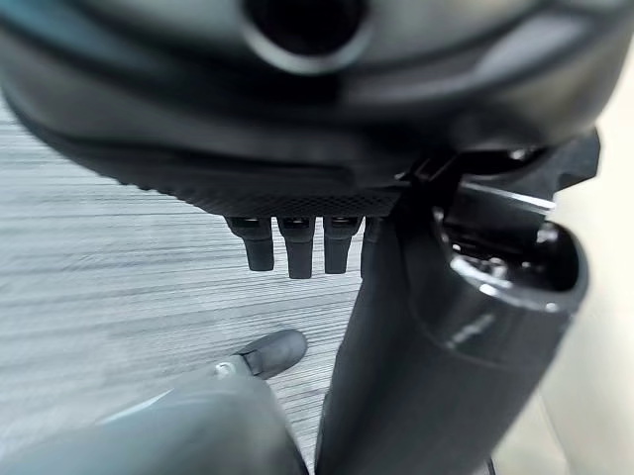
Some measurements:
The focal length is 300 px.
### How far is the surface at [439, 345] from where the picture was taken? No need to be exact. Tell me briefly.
Measured from the camera, the surface at [439, 345] is 6 centimetres away.

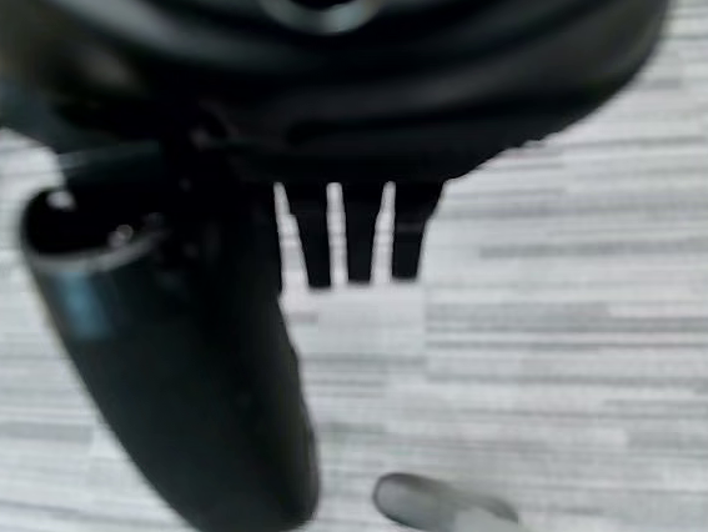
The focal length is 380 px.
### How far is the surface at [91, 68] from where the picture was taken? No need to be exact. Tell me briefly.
Measured from the camera, the surface at [91, 68] is 5 centimetres away.

